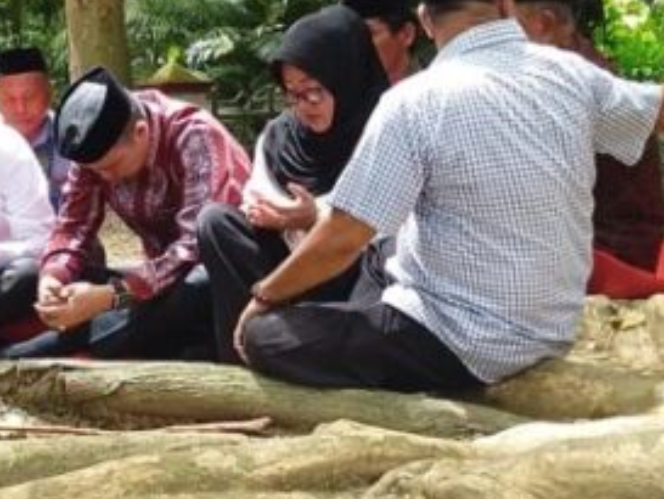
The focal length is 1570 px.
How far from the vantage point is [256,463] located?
13.2 ft

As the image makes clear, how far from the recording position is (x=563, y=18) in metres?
6.43

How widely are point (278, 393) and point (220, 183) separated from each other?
1.03 m

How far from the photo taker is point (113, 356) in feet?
18.5

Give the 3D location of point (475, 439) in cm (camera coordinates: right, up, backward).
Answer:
(39, -52, -445)

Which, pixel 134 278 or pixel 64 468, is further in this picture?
pixel 134 278

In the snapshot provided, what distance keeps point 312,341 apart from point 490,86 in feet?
3.13

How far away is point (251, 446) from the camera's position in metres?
4.15

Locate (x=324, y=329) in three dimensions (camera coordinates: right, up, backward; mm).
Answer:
(-24, -244, -4827)

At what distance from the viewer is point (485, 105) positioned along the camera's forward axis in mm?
4529

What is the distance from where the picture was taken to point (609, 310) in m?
5.64

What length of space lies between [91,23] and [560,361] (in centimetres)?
407

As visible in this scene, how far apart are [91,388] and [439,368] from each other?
112cm

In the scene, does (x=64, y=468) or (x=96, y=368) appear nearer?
(x=64, y=468)

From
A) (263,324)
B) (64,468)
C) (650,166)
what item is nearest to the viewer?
(64,468)

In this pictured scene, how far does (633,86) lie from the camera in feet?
15.7

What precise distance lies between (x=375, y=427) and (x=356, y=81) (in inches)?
59.9

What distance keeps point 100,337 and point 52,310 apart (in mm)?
235

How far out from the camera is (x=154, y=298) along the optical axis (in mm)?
5562

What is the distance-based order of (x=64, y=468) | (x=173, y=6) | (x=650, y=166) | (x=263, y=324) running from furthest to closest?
(x=173, y=6)
(x=650, y=166)
(x=263, y=324)
(x=64, y=468)

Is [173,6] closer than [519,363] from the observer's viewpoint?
No

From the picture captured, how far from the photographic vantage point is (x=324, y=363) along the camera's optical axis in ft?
15.9

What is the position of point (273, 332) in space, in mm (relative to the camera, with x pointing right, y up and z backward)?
(-183, -257, -4900)
